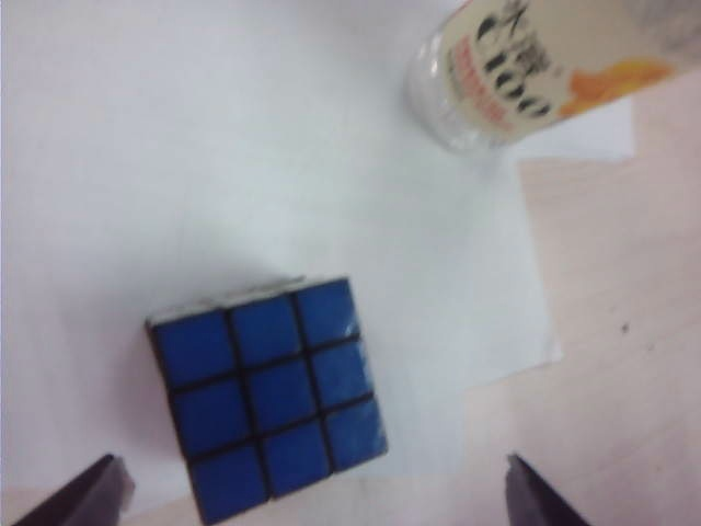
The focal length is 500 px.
> How much reach is still needed along the approach axis to get level with the cube at 266,372? A rough figure will do.
Around 4 centimeters.
> In this picture, the cube at 266,372 is left of the gripper or right?
Left.
